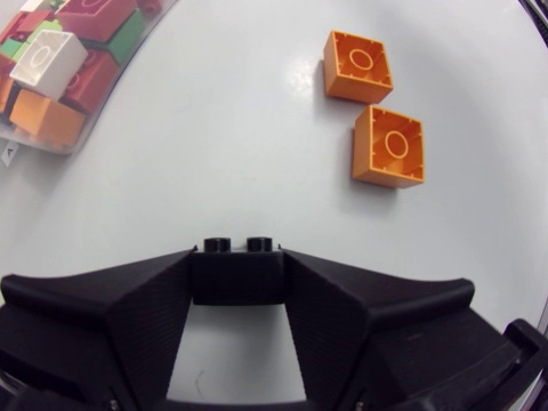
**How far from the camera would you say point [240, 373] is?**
Close to 11.0 cm.

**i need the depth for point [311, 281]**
Looks like 7.0 cm.

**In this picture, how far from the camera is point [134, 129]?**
Its depth is about 11.5 cm.

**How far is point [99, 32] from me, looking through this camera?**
It's 7.8 cm away.

